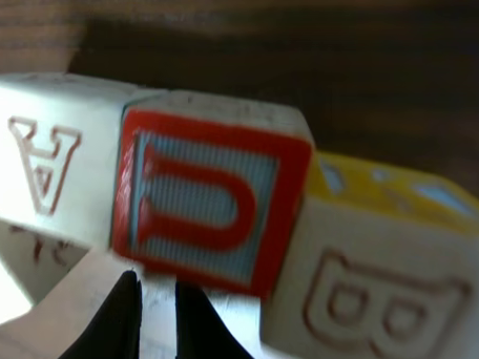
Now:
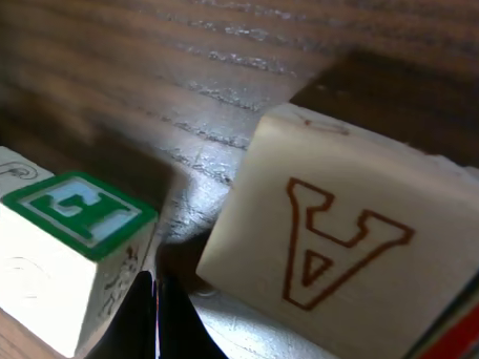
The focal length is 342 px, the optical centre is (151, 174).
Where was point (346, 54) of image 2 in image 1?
[84, 22]
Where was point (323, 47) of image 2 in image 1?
[68, 21]
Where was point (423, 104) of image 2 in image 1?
[142, 47]
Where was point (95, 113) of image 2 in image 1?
out of view
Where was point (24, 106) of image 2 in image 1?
out of view
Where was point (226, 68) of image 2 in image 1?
[15, 54]
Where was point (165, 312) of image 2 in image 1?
on the gripper
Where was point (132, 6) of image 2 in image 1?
out of view
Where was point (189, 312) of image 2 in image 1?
on the gripper
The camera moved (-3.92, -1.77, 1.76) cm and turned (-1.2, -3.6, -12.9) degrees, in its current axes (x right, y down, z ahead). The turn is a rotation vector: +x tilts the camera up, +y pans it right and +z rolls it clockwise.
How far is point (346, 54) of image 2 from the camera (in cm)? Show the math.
In image 1: (84, 22)
Lens distortion: small
With the camera's turn undone = (84, 22) rotated by (1.2, 3.6, 12.9) degrees = (142, 6)
Parallax in x = 142 - 346 = -204 px
Pixels from centre = 142 - 151 = -9 px
Depth = (focal length * move right - pixels from centre * move ahead) / parallax = (342 * (-3.92) - (-9) * 1.76) / (-204) = (-1340.64 - (-15.84)) / (-204) = -1324.8 / (-204) = 6.5 cm
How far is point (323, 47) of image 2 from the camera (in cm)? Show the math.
In image 1: (68, 21)
Lens distortion: small
With the camera's turn undone = (68, 21) rotated by (1.2, 3.6, 12.9) degrees = (126, 2)
Parallax in x = 126 - 323 = -197 px
Pixels from centre = 126 - 151 = -25 px
Depth = (focal length * move right - pixels from centre * move ahead) / parallax = (342 * (-3.92) - (-25) * 1.76) / (-197) = (-1340.64 - (-44)) / (-197) = -1296.64 / (-197) = 6.6 cm
